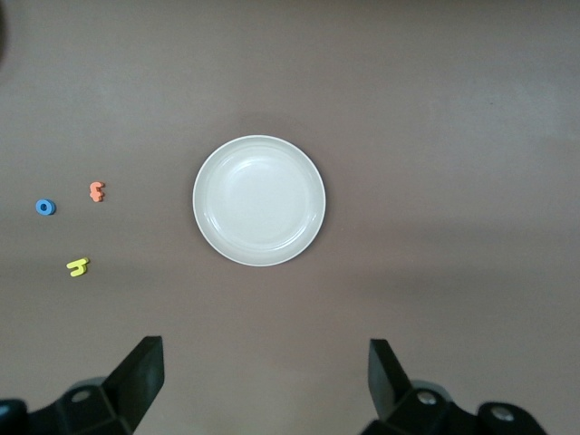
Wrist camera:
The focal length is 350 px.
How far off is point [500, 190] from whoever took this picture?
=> ~542 mm
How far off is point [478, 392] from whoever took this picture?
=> ~603 mm
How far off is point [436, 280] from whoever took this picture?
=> ~568 mm
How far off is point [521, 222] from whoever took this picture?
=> ~550 mm
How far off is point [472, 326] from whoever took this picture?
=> ~582 mm
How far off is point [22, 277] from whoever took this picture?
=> ~576 mm
